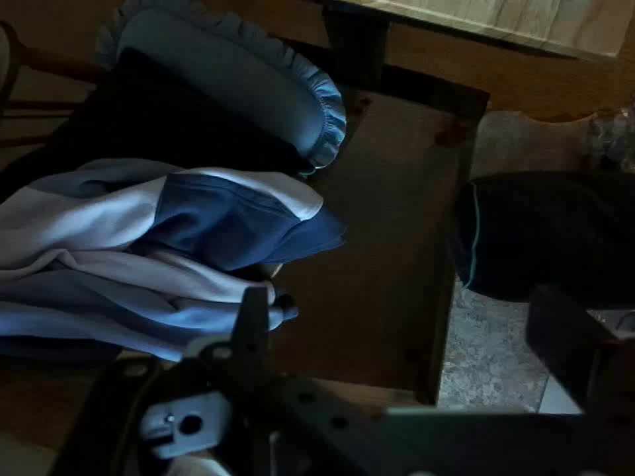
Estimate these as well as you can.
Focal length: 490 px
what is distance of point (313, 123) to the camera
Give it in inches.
Point (313, 123) sits about 34.9 in away.
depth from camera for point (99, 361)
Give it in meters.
Looks like 0.636 m.
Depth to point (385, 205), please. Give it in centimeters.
138.0 cm.
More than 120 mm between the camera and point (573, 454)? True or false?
false
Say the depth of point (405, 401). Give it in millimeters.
I'd say 1410 mm.
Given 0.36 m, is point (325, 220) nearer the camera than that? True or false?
false
